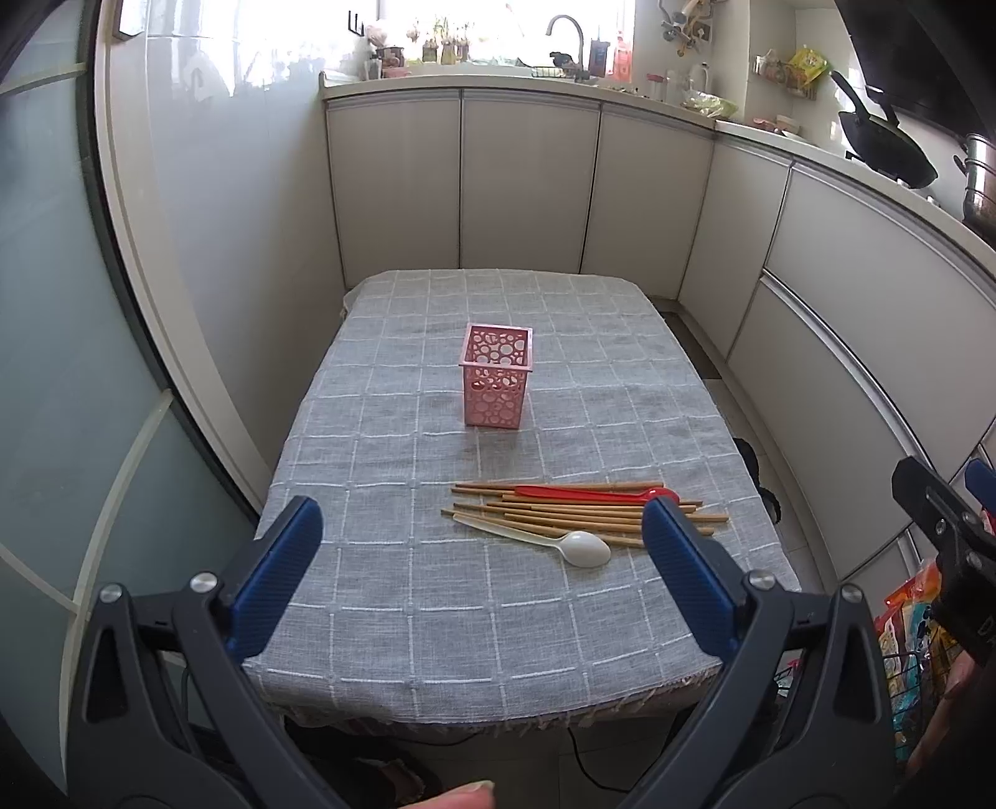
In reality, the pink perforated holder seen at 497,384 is 69 millimetres wide.
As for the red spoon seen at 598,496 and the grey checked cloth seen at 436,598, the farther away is the red spoon.
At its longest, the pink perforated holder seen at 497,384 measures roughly 121 millimetres.
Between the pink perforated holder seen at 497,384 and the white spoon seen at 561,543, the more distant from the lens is the pink perforated holder.
